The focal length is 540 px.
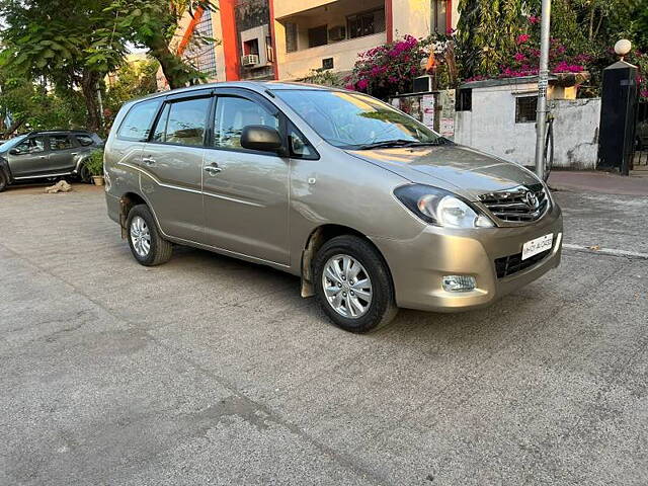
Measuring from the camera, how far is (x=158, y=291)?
5.15 m

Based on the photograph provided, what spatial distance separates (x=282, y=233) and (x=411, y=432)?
198 centimetres

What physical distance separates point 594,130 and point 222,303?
33.2 feet

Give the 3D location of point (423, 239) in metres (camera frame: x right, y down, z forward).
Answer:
(0.62, -0.02, 3.37)

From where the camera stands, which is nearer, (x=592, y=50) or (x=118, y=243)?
(x=118, y=243)

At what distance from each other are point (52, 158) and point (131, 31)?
5.63m

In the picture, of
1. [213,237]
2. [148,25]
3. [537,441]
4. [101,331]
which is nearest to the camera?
[537,441]

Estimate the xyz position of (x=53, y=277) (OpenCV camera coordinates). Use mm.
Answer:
(-2875, 371, 5742)

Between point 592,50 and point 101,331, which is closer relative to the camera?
point 101,331

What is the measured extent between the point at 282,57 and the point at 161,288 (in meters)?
21.1

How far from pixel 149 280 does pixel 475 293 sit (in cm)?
343

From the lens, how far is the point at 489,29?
13.1 metres

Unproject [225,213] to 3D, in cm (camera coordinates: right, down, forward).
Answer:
(-86, -26, 471)

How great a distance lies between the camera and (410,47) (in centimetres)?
1552

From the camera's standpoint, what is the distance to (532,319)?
4.05 meters

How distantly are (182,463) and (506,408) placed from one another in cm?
169

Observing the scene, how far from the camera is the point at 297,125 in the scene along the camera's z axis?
4.15 m

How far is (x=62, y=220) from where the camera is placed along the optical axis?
9648 millimetres

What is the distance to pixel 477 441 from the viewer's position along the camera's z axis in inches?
104

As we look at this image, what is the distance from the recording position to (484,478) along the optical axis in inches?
93.6

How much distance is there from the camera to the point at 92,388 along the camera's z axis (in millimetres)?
3279

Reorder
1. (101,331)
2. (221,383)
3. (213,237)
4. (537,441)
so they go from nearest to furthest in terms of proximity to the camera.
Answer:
1. (537,441)
2. (221,383)
3. (101,331)
4. (213,237)
